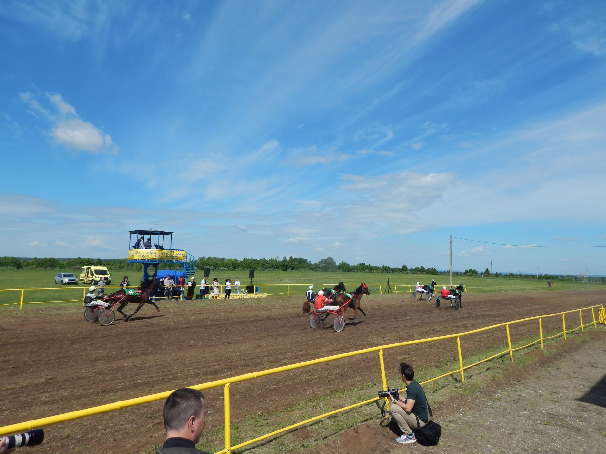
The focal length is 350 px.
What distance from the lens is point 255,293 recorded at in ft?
86.2

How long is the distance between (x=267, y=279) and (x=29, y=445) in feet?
166

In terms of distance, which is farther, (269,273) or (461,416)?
(269,273)

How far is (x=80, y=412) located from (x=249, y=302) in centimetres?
2033

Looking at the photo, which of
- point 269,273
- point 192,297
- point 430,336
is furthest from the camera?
point 269,273

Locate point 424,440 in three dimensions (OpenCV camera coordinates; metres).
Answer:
(1.88, 3.31, 5.40)

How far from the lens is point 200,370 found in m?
8.65

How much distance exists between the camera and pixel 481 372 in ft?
29.9

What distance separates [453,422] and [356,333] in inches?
310

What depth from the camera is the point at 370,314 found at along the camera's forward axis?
19484 mm

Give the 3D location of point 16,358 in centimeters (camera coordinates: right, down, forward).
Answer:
(-759, 352, 928)

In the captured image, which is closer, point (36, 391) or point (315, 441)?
point (315, 441)

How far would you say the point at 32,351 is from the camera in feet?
32.8

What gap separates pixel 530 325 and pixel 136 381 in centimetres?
1751

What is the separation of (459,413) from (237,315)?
1261cm

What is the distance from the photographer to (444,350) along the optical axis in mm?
11380

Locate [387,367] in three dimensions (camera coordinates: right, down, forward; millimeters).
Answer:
(2239, 3749, 9281)

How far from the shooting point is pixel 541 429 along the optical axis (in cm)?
609

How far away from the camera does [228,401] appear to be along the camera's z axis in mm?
4214

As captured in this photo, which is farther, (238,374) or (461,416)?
(238,374)

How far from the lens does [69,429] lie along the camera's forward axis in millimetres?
5493

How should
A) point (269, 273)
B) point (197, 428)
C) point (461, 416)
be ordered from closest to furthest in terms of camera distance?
1. point (197, 428)
2. point (461, 416)
3. point (269, 273)

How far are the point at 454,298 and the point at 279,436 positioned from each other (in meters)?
20.5
